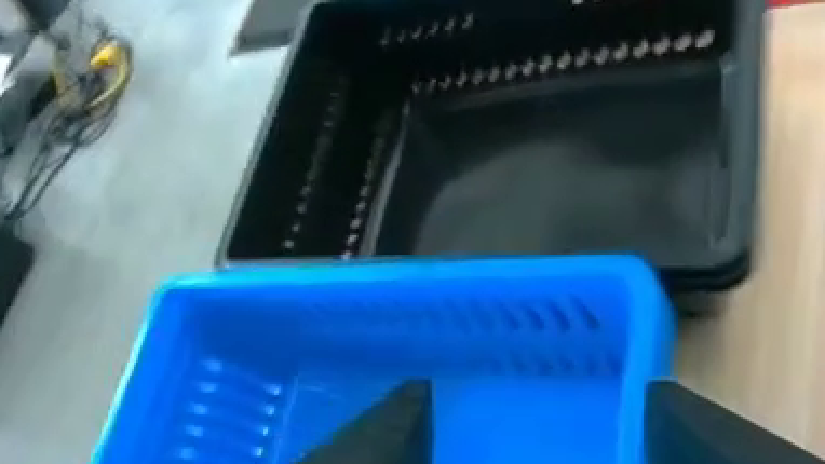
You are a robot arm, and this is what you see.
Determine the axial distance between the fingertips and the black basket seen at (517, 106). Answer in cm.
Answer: 18.7 cm ahead.
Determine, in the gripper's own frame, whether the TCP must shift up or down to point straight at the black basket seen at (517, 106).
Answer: Move the gripper up.
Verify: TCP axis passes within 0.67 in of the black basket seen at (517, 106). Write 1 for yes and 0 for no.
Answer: 0
